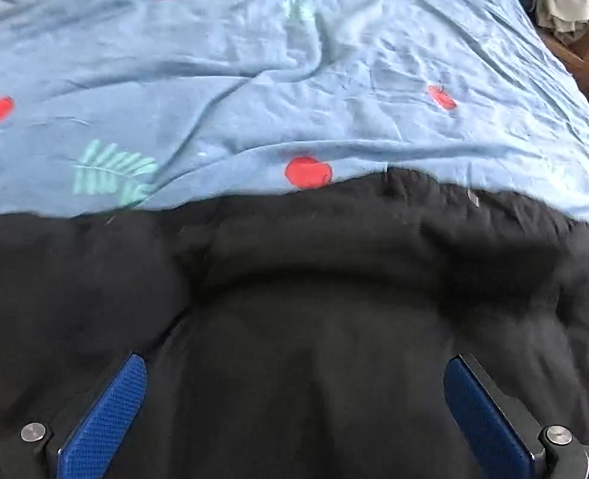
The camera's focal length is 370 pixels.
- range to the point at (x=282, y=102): 350 millimetres.
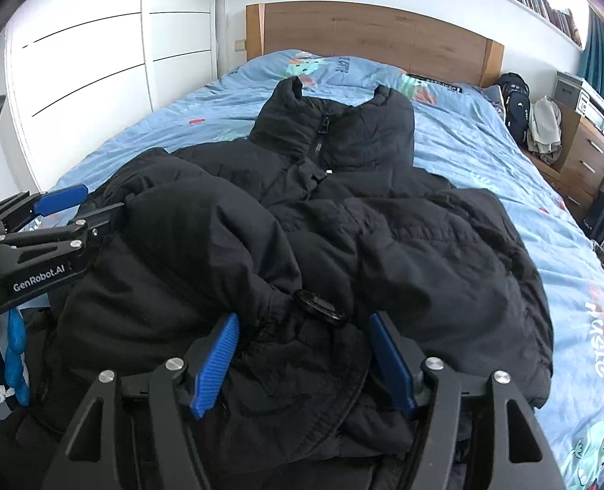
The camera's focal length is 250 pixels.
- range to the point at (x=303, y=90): 798 millimetres.
